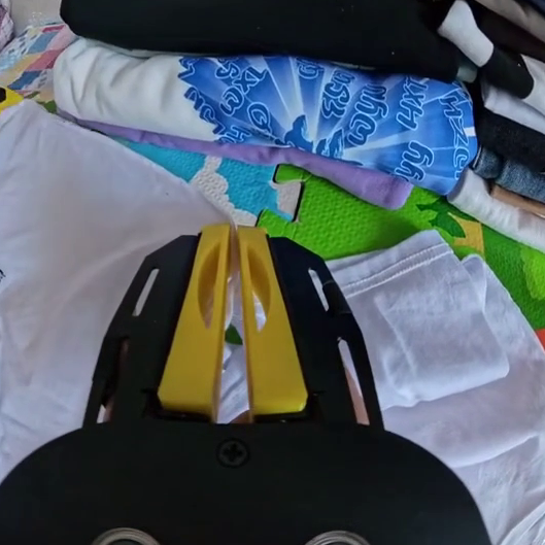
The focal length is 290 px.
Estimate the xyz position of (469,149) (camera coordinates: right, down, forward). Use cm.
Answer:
(19.3, -10.8, 22.7)

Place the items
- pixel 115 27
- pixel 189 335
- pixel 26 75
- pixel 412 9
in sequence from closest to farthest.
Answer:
pixel 189 335 → pixel 412 9 → pixel 115 27 → pixel 26 75

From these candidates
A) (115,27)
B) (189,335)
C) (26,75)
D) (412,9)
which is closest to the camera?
(189,335)

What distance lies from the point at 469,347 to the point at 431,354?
0.165ft

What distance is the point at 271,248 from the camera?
0.10 meters

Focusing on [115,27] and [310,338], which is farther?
[115,27]

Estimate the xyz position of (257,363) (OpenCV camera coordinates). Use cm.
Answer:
(-0.4, 2.3, 7.1)

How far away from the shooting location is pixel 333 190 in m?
0.36

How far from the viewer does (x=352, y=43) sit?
20.3 centimetres

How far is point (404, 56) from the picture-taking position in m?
0.20

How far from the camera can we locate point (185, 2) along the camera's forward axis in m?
0.21

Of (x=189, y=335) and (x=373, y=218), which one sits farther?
(x=373, y=218)

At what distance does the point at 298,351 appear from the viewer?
0.246 ft

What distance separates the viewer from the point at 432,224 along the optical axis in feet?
1.14

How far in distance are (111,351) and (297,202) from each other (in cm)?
31.3

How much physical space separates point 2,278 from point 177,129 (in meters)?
0.30

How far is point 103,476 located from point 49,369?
0.984ft

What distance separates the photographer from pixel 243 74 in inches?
9.13

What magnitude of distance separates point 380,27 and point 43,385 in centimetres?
49.2

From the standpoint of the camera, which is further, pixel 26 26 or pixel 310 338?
pixel 26 26

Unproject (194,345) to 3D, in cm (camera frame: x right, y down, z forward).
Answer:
(-2.0, 1.9, 7.2)

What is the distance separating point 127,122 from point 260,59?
18.4 cm

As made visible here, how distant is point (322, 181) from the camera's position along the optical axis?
1.195 feet
